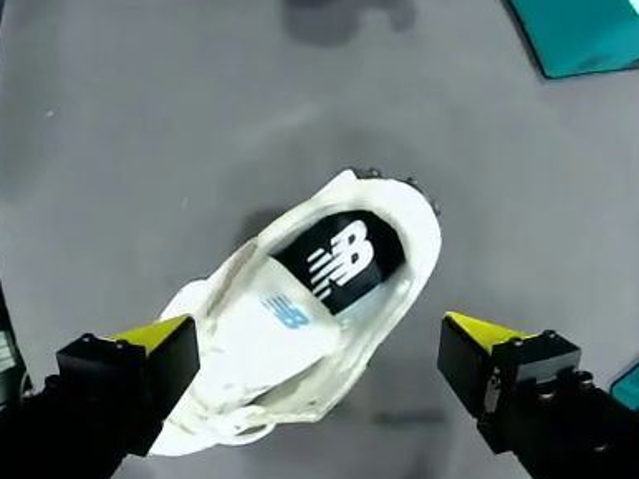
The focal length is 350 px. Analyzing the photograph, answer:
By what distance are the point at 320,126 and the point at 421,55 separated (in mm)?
113

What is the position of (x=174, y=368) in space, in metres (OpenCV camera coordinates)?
(-0.042, 0.039, 0.092)

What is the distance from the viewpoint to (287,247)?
0.626ft

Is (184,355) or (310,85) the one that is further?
(310,85)

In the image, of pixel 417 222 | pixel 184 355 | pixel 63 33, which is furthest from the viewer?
pixel 63 33

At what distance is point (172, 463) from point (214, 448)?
0.055 m

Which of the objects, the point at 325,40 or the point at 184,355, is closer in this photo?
the point at 184,355

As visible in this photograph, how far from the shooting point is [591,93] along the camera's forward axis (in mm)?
268

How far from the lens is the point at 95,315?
0.894ft

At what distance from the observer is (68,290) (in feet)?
0.893

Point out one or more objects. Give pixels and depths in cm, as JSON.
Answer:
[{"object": "sneaker", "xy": [297, 312], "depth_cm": 19.2}]

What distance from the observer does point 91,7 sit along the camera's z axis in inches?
10.49

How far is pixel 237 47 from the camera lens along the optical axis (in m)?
0.268

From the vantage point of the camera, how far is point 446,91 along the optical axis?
0.882ft

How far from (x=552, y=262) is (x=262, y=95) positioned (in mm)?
297

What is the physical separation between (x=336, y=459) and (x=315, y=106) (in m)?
0.309

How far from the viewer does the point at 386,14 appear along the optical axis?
26.8cm

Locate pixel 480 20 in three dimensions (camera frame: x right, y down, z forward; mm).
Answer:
(160, -208, 267)
